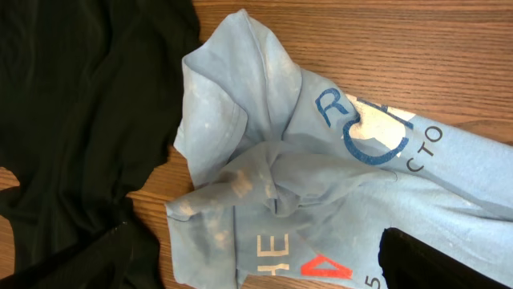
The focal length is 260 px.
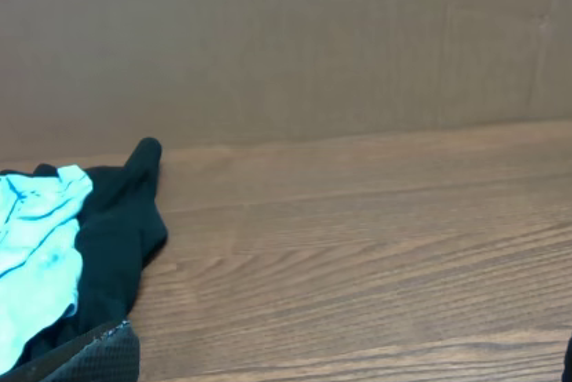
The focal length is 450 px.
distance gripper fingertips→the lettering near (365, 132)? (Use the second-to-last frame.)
7.3 inches.
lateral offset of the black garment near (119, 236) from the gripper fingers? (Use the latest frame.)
Left by 7.6 inches.
